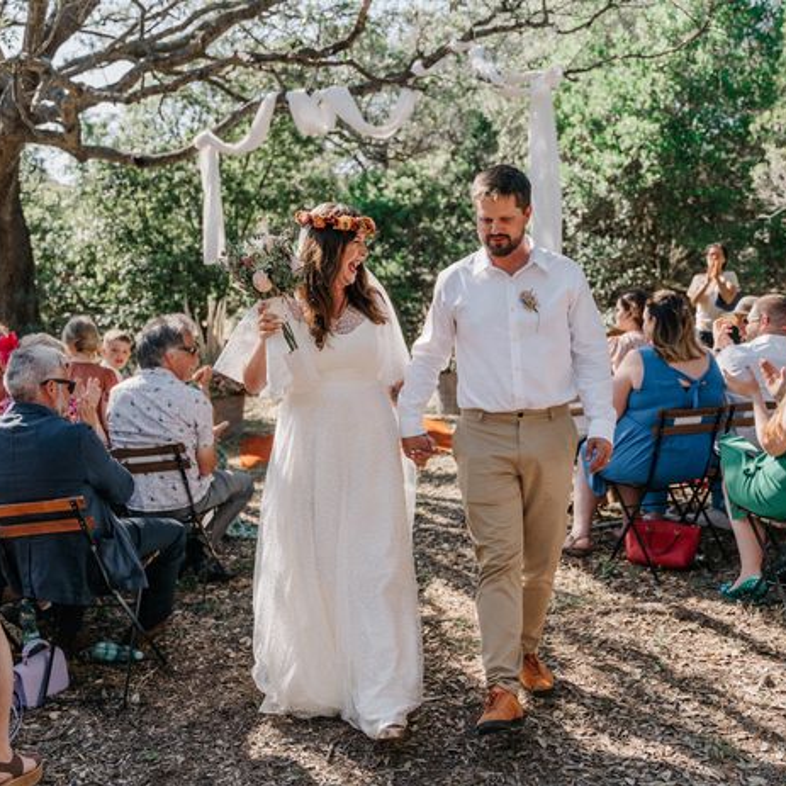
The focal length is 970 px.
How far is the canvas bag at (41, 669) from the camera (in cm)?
430.1
